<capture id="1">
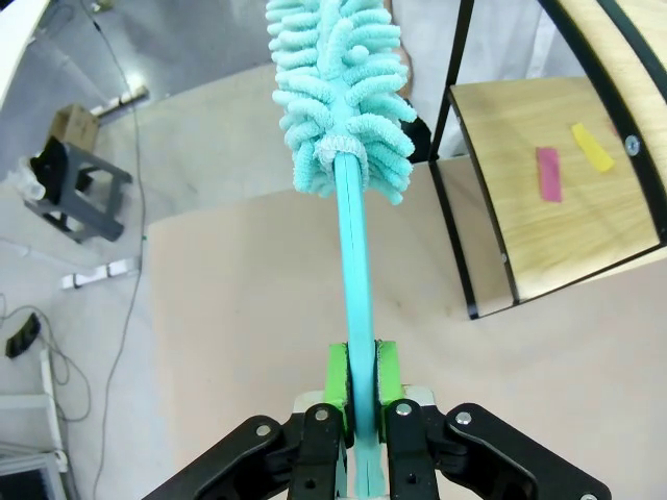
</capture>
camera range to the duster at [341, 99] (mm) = 143
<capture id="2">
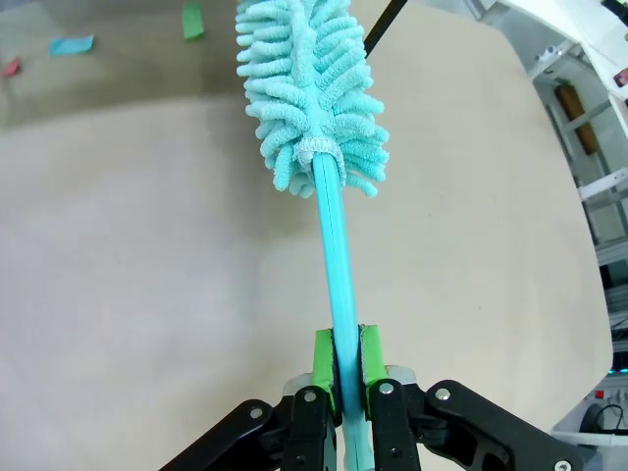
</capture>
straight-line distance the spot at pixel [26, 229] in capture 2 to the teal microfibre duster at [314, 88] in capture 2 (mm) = 232
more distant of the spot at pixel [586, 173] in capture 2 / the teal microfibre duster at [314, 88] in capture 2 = spot at pixel [586, 173] in capture 2
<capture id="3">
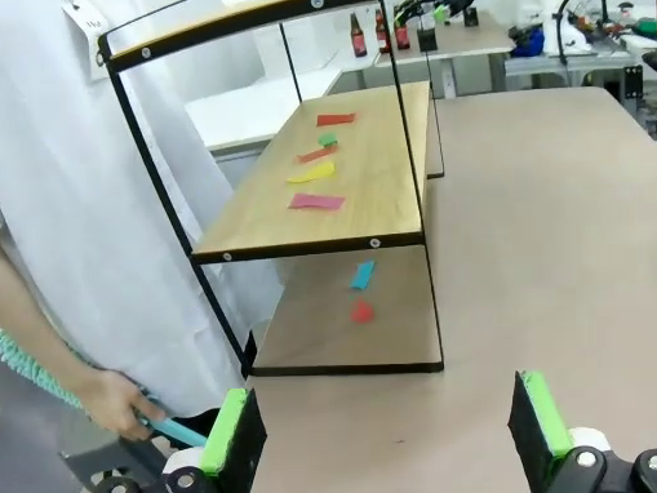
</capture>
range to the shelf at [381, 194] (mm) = 402
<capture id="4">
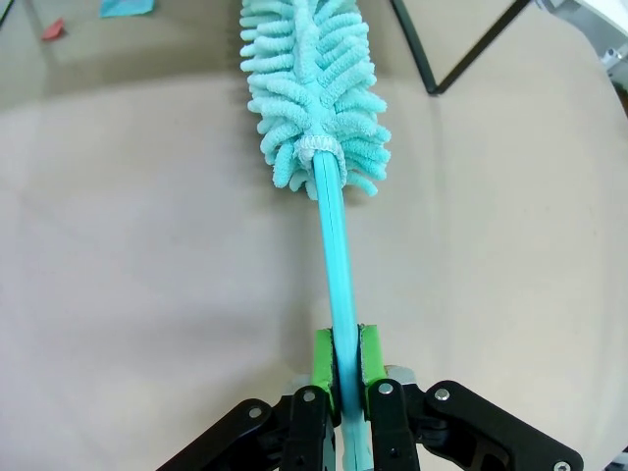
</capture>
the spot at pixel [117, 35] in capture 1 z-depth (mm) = 1921
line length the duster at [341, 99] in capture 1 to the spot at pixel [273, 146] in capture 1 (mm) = 1482
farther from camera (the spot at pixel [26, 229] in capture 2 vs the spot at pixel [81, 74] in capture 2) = spot at pixel [81, 74] in capture 2
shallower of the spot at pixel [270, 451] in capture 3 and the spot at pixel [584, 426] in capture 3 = spot at pixel [584, 426] in capture 3
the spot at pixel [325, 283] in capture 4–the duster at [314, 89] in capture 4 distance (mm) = 111
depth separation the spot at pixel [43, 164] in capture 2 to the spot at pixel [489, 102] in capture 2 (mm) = 199
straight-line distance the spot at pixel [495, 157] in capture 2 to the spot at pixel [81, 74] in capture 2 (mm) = 450
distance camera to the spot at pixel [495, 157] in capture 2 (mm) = 388
